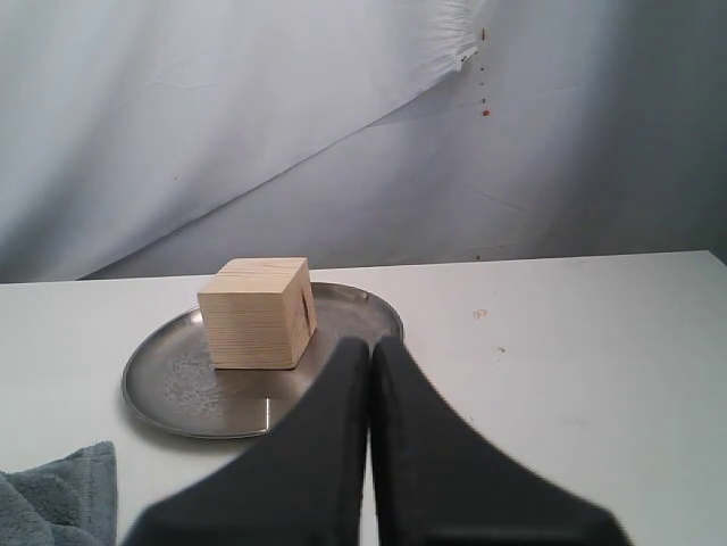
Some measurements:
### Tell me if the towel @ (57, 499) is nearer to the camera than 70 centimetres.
yes

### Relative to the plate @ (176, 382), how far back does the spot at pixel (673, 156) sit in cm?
35.2 centimetres

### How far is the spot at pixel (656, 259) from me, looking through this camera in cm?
65.3 centimetres

